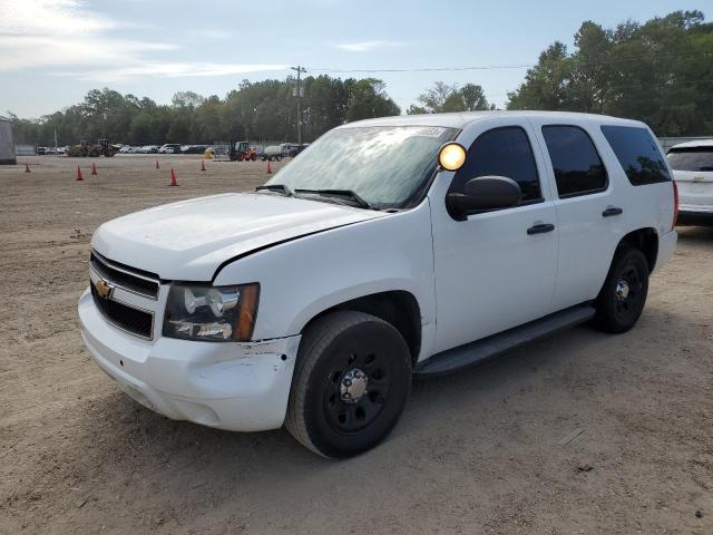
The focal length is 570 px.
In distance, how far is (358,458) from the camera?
3123 mm

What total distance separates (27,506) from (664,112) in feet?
265

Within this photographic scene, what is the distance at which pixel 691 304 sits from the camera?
5.93 metres

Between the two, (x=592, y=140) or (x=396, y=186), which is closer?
(x=396, y=186)

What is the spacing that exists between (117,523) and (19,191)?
1984 cm

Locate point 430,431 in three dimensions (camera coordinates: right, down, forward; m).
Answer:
(0.44, 0.97, 3.40)

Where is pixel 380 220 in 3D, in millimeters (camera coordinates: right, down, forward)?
(127, -251, 3051)

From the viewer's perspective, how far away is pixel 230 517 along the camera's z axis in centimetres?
269

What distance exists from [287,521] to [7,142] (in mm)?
50483

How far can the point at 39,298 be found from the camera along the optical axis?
6047 millimetres

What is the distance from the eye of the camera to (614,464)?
3.07m

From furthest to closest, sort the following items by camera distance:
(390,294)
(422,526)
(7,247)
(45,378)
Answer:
(7,247)
(45,378)
(390,294)
(422,526)

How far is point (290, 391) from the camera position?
2787mm

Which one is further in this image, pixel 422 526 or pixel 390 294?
pixel 390 294

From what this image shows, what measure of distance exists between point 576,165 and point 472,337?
166 centimetres

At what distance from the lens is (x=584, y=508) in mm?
2715

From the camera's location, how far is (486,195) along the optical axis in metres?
3.20

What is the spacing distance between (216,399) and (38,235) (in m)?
8.99

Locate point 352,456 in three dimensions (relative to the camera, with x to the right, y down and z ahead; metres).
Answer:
(-0.02, 1.02, 3.10)

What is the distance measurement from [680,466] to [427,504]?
1.42m

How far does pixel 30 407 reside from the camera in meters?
3.70

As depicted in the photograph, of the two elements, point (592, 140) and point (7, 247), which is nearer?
point (592, 140)

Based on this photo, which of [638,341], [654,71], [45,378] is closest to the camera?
[45,378]
